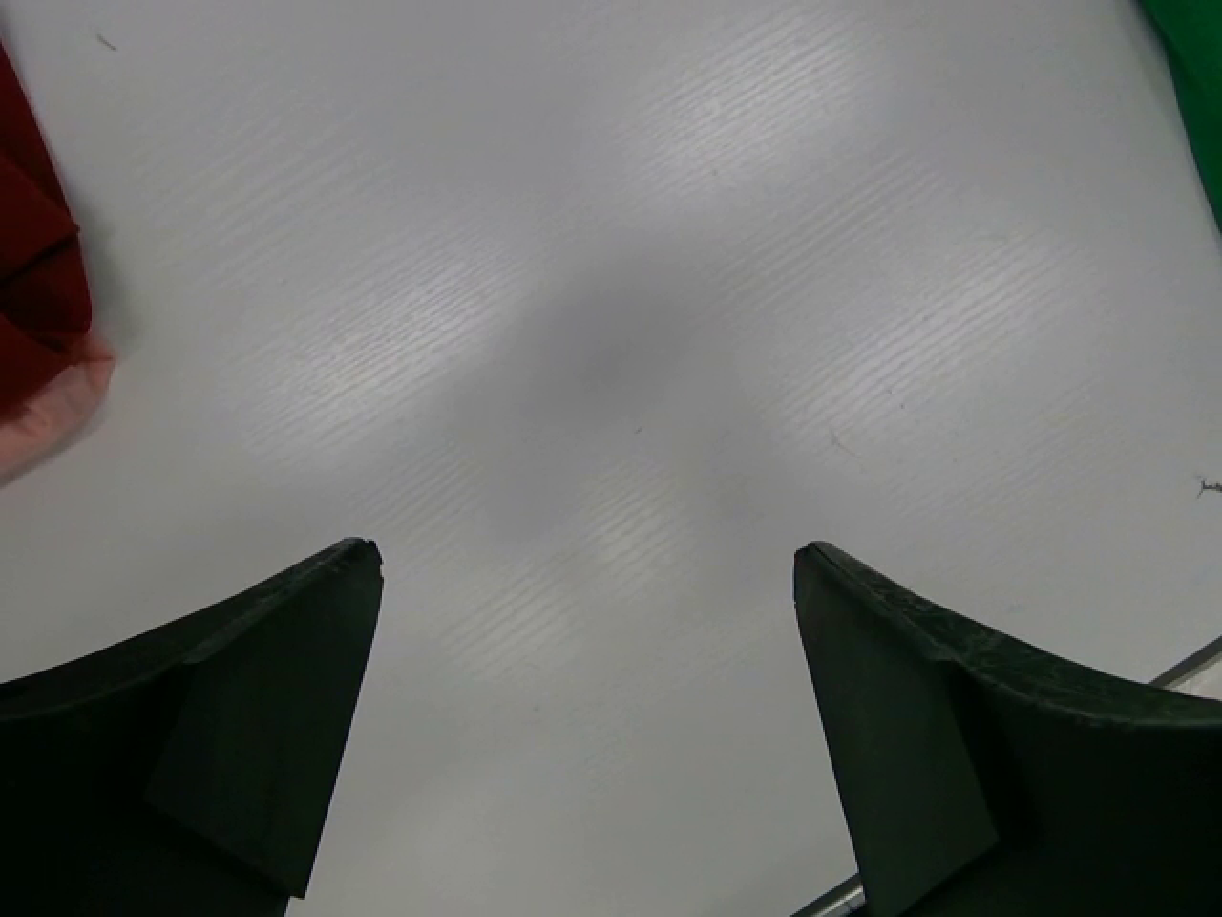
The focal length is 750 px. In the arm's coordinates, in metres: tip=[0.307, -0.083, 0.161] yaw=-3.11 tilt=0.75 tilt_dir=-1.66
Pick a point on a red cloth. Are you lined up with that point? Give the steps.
Red cloth: at (44, 291)
Where the gripper would land if lowered straight down: (563, 454)
Error right in the picture: about -0.170 m
Error up in the picture: about 0.062 m
Picture right, in the arm's axes = (cos(yaw), sin(yaw)) = (cos(-3.11), sin(-3.11)) = (-1.000, -0.032)
Picture up, in the arm's axes = (-sin(yaw), cos(yaw)) = (0.032, -1.000)
Move = error right * picture right + error up * picture up = -0.170 * (-1.000, -0.032) + 0.062 * (0.032, -1.000) = (0.172, -0.057) m
New position = tip + move = (0.307, -0.083) + (0.172, -0.057) = (0.479, -0.140) m
Length of the move = sqrt(0.172^2 + (-0.057)^2) = 0.181 m
Lined up (within 0.02 m)? 0.181 >= 0.02, so no
